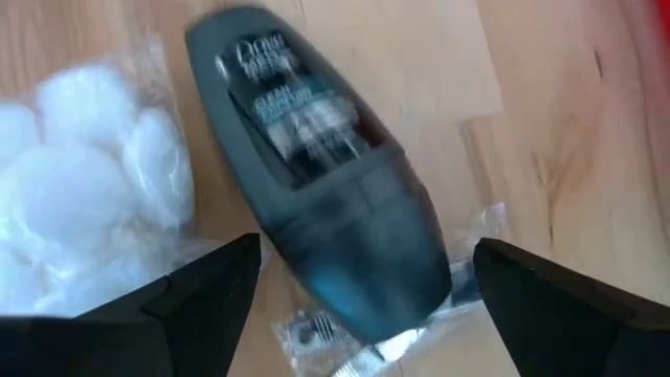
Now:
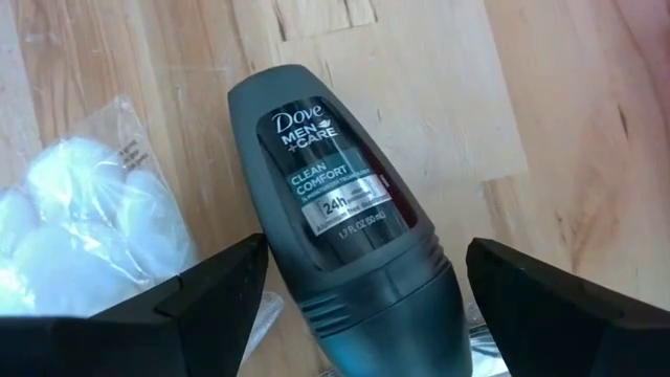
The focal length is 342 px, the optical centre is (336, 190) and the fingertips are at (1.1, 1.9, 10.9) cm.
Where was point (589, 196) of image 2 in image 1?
[565, 137]
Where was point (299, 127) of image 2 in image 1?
[260, 54]
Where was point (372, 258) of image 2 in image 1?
[338, 173]
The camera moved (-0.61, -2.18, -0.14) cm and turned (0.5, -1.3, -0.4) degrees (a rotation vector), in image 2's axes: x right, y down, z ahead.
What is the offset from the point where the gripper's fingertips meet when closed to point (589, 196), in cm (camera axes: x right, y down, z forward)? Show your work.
Same point in image 1: (565, 137)
Lens distortion: small
Without the rotation = (565, 137) rotated by (-0.5, 1.3, 0.4) degrees = (576, 141)
Shift in y = 141 - 196 = -55 px
Pixels from centre = 141 - 190 = -49 px
Depth = (focal length · move down - pixels from centre · move ahead) / shift = (342 · (-2.18) - (-49) · (-0.14)) / (-55) = (-745.56 - 6.86) / (-55) = -752.42 / (-55) = 13.7 cm
Right of the camera ≈ 10.3 cm
Down from the camera ≈ 0.2 cm
Offset = (right, down, depth) - fingertips = (10.3, 0.2, 13.7) - (1.1, 1.9, 10.9) = (9.2, -1.7, 2.8) cm
Would the fingertips close on that exact spot? no
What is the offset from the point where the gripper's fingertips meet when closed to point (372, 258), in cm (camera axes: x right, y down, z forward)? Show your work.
Same point in image 1: (338, 173)
Lens distortion: small
Without the rotation = (338, 173) rotated by (-0.5, 1.3, 0.4) degrees = (346, 176)
Shift in y = 176 - 258 = -82 px
Pixels from centre = 176 - 190 = -14 px
Depth = (focal length · move down - pixels from centre · move ahead) / shift = (342 · (-2.18) - (-14) · (-0.14)) / (-82) = (-745.56 - 1.96) / (-82) = -747.52 / (-82) = 9.1 cm
Right of the camera = (x - centre x) · depth / focal length = (372 - 336) · 9.1 / 342 = 1.0 cm
Down from the camera = (y - centre y) · depth / focal length = (258 - 190) · 9.1 / 342 = 1.8 cm
Offset = (right, down, depth) - fingertips = (1.0, 1.8, 9.1) - (1.1, 1.9, 10.9) = (-0.1, -0.1, -1.8) cm
Would the fingertips close on that exact spot? yes
